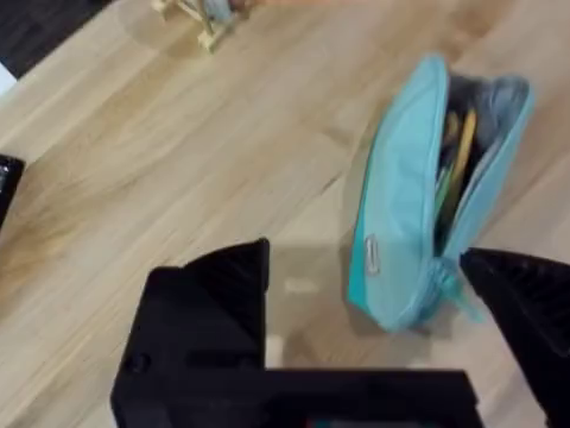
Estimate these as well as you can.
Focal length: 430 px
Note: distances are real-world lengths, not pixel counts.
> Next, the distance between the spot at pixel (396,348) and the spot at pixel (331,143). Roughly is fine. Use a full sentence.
The distance separating the spot at pixel (396,348) and the spot at pixel (331,143) is roughly 20 cm.
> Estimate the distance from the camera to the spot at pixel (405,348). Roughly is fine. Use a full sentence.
From where the picture was taken, the spot at pixel (405,348) is about 39 cm away.
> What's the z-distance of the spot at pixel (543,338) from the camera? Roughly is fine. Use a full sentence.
From the look of it, the spot at pixel (543,338) is 15 cm from the camera.
